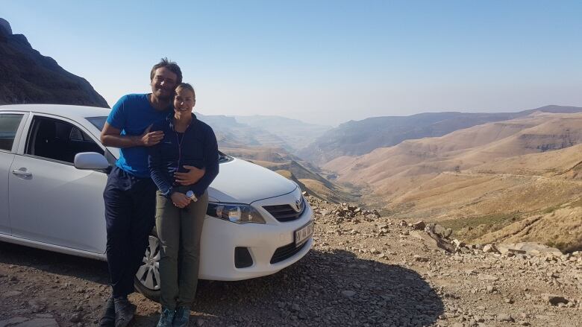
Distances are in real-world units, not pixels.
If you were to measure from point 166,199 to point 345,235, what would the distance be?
4219 mm

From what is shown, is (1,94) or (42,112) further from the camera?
(1,94)

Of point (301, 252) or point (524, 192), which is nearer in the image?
point (301, 252)

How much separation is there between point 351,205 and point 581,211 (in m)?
17.4

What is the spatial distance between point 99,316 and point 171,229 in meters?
1.20

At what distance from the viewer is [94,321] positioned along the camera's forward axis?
3299 millimetres

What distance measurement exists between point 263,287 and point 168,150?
1.88 m

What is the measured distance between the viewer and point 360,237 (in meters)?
6.46

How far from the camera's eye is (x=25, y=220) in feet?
12.7

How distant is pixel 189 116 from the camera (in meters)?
2.93

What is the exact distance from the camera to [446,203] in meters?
53.4

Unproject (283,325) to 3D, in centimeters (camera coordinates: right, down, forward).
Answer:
(-7, 143, 342)

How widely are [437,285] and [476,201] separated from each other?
46195mm

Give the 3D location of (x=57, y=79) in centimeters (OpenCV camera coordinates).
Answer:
(-3405, -1231, 5647)

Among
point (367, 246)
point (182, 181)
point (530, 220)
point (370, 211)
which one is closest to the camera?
point (182, 181)

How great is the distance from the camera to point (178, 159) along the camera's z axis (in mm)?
2924

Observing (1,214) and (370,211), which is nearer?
(1,214)

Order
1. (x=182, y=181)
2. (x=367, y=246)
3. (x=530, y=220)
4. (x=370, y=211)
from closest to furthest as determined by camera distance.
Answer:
(x=182, y=181)
(x=367, y=246)
(x=370, y=211)
(x=530, y=220)

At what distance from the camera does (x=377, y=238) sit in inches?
257

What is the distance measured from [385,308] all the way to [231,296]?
153 cm

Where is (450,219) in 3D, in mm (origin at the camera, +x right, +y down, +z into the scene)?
(16440, 5775, 39906)

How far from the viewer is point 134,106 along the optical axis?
3068 mm

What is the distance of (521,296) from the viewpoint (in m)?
4.31
